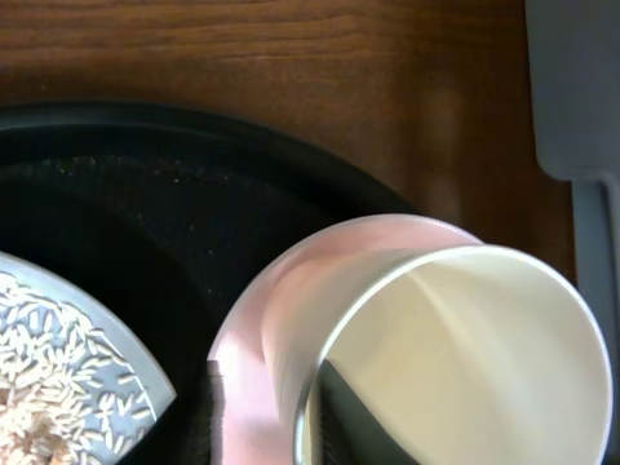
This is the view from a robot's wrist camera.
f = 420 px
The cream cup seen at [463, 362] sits 136 millimetres from the camera.
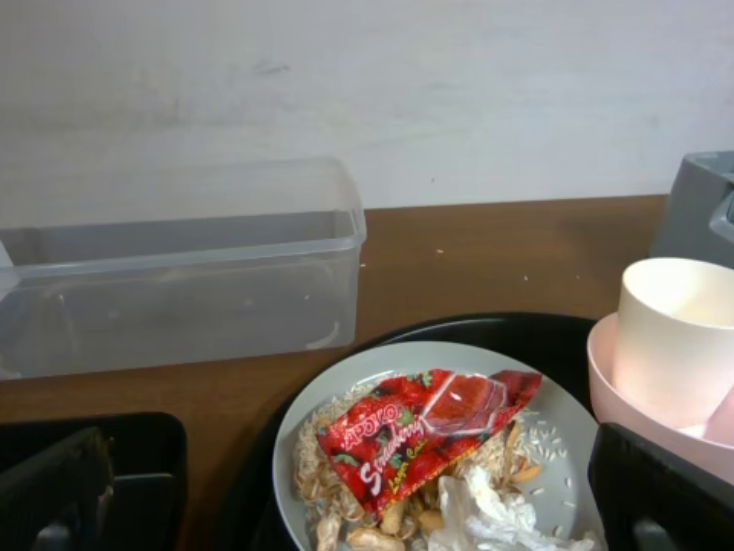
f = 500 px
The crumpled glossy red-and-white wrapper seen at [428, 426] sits 260 millimetres from the camera.
